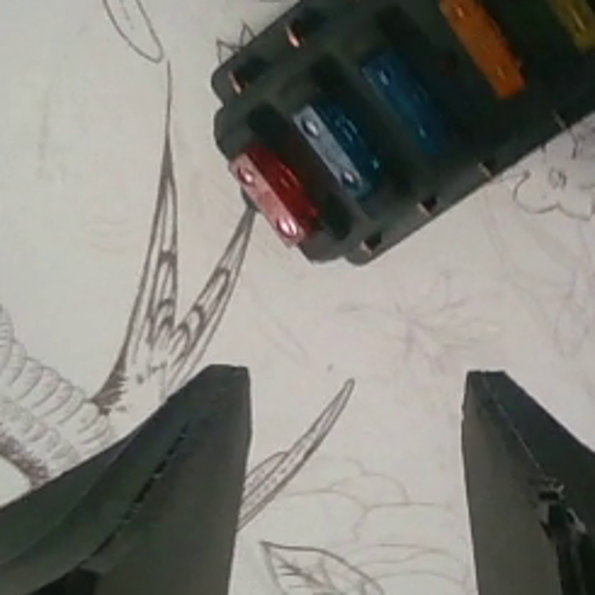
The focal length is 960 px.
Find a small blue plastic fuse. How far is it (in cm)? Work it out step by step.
Location: (331, 134)
Endpoints: (312, 106), (373, 191)
Apparent size = sqrt((373 - 312)^2 + (191 - 106)^2) = 105 px
Real size ≈ 1.9 cm
Distance = focal length * real size / apparent size = 960 * 1.9 / 105 = 17.4 cm
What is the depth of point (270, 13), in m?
0.20
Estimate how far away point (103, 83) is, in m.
0.21
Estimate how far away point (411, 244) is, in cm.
21.5
